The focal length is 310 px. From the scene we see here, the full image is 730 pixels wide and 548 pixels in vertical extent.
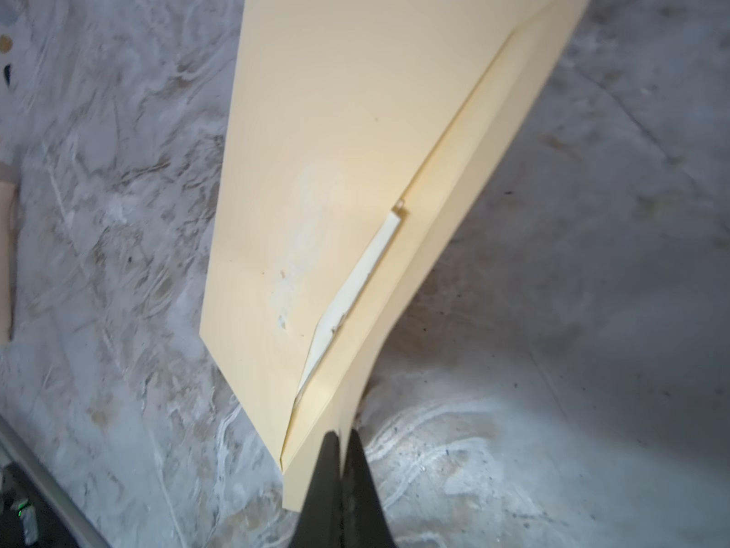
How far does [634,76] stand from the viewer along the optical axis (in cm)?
12.1

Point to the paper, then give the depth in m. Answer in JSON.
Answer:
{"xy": [326, 142], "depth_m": 0.145}

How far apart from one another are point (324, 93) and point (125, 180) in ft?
0.794

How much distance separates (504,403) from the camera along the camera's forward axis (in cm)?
13.7

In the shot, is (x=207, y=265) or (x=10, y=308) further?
(x=10, y=308)

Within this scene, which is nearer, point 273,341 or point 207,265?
point 273,341

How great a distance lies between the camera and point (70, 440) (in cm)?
31.0

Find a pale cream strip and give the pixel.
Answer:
(365, 265)

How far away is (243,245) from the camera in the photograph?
196mm

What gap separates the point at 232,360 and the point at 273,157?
127 mm

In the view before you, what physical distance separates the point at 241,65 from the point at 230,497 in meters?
0.278

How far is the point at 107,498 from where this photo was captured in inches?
10.78

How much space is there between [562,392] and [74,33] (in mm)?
552

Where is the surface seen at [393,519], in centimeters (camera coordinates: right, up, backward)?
(1.3, -11.4, -15.6)

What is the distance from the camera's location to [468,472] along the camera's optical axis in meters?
0.142

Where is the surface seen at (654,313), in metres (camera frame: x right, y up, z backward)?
(0.101, -0.013, -0.118)

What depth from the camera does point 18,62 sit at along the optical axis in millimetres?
409

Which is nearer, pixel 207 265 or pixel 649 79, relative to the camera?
pixel 649 79

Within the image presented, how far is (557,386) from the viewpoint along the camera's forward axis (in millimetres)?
129
